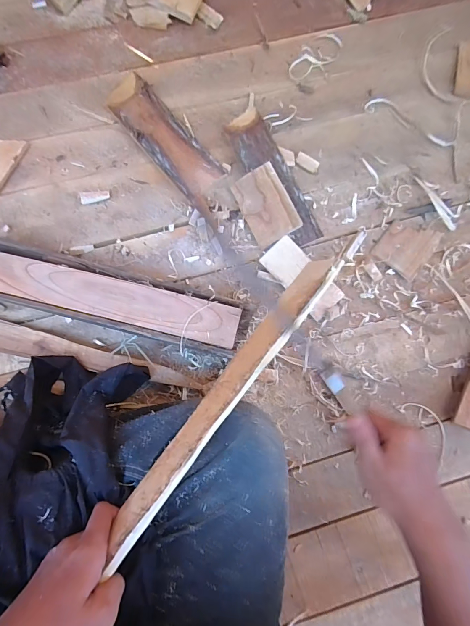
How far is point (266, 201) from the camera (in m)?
0.543
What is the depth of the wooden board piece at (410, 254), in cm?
56.5
